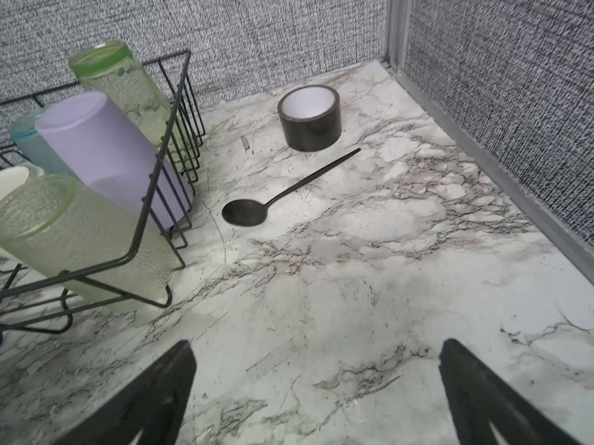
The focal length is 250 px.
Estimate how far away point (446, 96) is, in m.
0.445
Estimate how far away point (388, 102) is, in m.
0.416
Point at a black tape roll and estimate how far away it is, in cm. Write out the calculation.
Position in the image: (309, 107)
Opposite edges: (307, 85), (311, 151)
Size in the image = √((311 − 307)² + (151 − 85)²) = 66 px
Actual size ≈ 10.2 cm
Distance from the camera = focal length × actual size ÷ size in the image = 250 × 10.2 ÷ 66 = 38.6 cm
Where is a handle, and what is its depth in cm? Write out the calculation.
Position in the image: (312, 177)
Opposite edges: (265, 204), (360, 149)
Size in the image = √((360 − 265)² + (204 − 149)²) = 110 px
Actual size ≈ 15.4 cm
Distance from the camera = focal length × actual size ÷ size in the image = 250 × 15.4 ÷ 110 = 35.0 cm
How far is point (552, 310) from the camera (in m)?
0.209
